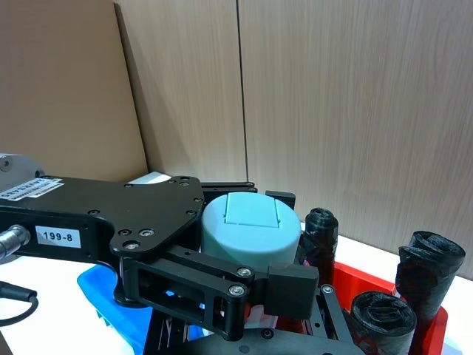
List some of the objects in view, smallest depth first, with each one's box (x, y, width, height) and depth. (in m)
1. black plastic bag roll: [349, 291, 68, 64]; 0.219 m
2. black plastic bag roll: [395, 231, 71, 124]; 0.288 m
3. black plastic bag roll: [299, 208, 39, 77]; 0.355 m
4. red plastic bin: [333, 263, 115, 92]; 0.396 m
5. blue plastic bin: [78, 266, 125, 89]; 0.435 m
6. brown cardboard box: [0, 0, 146, 180]; 0.711 m

